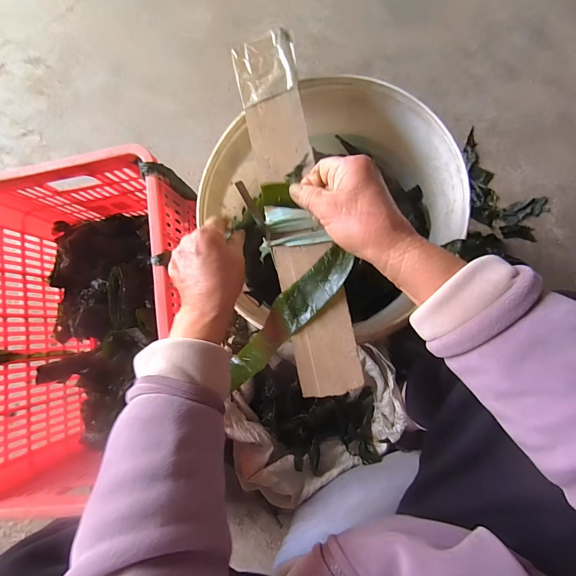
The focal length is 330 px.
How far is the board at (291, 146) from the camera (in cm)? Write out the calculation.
Edge pixels: (258, 39), (335, 395)
Actual size ≈ 36.2 cm
Size in the image = √((335 − 258)² + (395 − 39)²) = 364 px
Depth = focal length × actual size / size in the image = 330 × 36.2 / 364 = 32.8 cm
